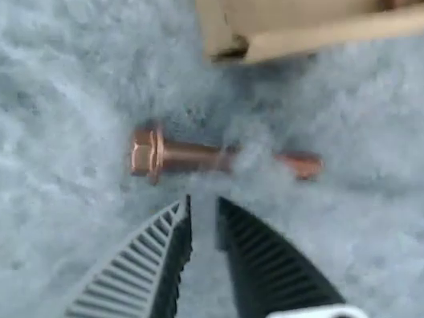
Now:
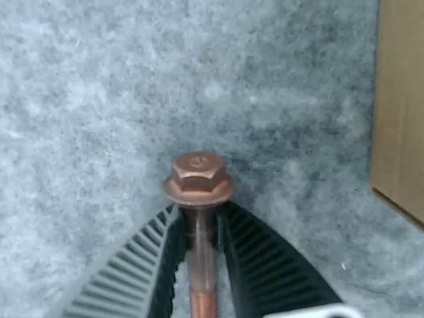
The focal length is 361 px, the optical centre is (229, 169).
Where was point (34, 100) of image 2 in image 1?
out of view
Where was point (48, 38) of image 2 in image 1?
out of view
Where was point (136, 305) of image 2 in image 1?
on the gripper
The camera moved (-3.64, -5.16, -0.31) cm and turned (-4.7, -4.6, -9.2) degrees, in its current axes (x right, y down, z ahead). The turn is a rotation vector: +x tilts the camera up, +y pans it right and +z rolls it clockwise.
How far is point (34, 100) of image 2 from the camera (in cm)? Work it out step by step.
Match in image 1: out of view, so can't triangulate
Estimated depth ≈ 11.6 cm
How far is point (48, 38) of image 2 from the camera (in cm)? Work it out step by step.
Match in image 1: out of view, so can't triangulate
Estimated depth ≈ 11.2 cm
